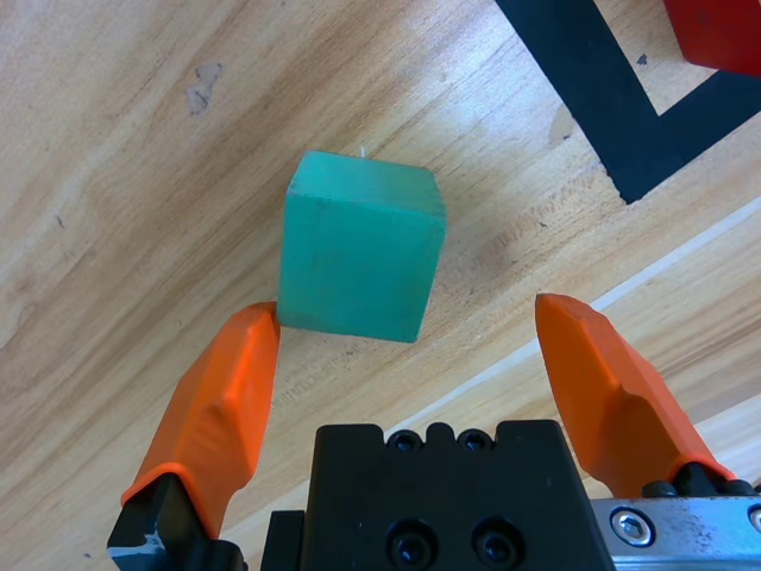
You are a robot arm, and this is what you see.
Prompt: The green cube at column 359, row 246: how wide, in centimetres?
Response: 4.0

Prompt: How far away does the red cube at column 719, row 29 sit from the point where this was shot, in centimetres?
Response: 11.4

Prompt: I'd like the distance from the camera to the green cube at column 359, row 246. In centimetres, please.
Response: 11.9

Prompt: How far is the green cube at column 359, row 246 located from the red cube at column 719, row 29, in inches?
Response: 4.1

